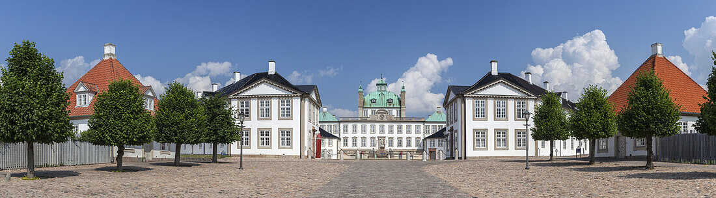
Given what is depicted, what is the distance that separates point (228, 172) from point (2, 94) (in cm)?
946

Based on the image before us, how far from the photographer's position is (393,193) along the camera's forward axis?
15469 millimetres

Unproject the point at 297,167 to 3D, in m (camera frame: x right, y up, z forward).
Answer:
(-3.25, -3.71, 29.84)

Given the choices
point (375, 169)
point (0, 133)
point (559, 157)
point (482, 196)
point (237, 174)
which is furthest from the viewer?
point (559, 157)

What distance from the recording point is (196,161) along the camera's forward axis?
3847 cm

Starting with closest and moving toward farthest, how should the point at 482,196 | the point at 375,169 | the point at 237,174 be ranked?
the point at 482,196, the point at 237,174, the point at 375,169

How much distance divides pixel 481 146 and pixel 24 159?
1338 inches

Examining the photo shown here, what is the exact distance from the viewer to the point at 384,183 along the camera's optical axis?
1908 centimetres

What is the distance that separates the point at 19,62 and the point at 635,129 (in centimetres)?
2375

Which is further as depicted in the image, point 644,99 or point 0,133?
point 644,99

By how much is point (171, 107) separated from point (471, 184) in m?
16.6

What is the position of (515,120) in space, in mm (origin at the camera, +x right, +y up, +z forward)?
(13572, -1819, 47531)

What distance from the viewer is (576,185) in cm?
1728

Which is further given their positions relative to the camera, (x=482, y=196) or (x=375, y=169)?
(x=375, y=169)

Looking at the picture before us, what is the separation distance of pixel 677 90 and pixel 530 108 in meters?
11.8

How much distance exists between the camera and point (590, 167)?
27109 millimetres

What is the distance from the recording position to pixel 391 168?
3094cm

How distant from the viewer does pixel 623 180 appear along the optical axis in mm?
18688

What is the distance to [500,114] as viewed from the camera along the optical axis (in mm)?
47406

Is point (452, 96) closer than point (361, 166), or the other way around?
point (361, 166)

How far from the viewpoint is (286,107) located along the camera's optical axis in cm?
4781

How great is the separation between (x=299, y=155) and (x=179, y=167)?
20193mm

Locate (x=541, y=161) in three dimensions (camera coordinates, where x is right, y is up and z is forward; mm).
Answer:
(12492, -4238, 37688)
